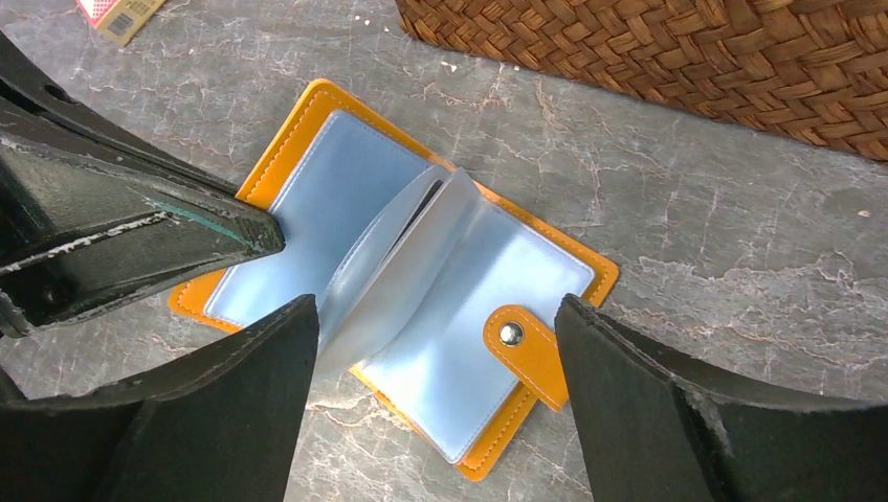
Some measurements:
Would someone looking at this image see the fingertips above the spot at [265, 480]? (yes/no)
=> Yes
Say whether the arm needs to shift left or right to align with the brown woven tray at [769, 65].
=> Right
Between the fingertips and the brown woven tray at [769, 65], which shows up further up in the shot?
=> The brown woven tray at [769, 65]
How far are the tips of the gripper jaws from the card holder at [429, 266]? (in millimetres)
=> Approximately 15 millimetres
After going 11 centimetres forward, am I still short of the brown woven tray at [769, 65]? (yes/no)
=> No
